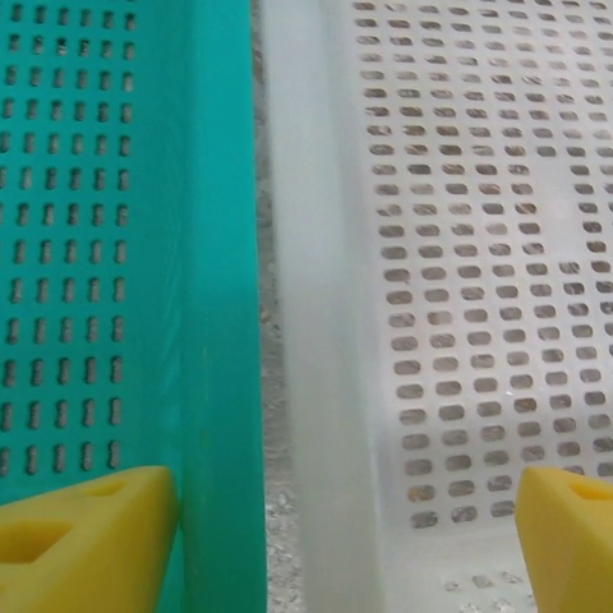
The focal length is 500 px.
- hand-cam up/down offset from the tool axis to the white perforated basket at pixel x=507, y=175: up 1.1 inches
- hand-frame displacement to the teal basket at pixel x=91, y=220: left 3.8 inches, up 0.8 inches and forward 4.4 inches
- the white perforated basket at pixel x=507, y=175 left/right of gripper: right
